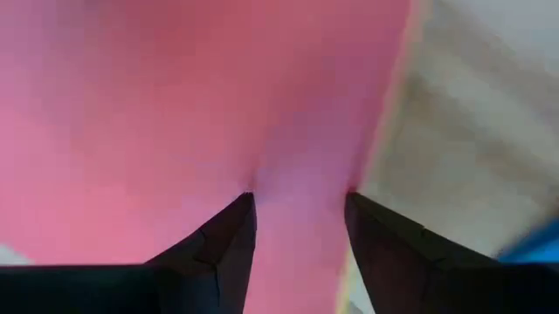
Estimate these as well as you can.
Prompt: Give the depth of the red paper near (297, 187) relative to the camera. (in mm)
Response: 124

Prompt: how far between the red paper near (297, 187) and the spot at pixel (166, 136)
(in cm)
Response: 6.8

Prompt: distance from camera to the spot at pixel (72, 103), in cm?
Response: 14.7

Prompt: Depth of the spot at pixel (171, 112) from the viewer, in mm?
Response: 133

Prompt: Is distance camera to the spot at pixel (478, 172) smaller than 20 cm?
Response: yes

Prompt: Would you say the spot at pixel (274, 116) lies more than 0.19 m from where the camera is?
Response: no

